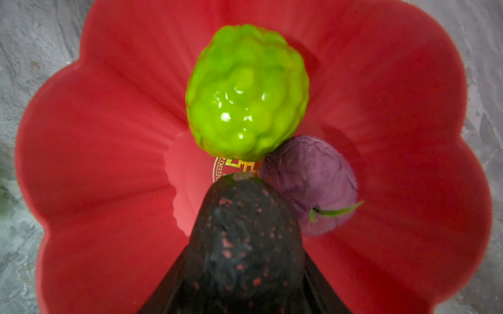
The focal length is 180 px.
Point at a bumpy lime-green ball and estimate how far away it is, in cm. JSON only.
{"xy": [247, 97], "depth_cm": 7.4}
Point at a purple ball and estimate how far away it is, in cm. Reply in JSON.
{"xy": [306, 169], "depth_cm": 9.2}
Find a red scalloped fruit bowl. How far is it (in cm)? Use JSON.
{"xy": [116, 173], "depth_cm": 12.4}
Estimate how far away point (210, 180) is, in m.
0.142
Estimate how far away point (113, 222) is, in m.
0.115
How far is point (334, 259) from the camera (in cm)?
12.9
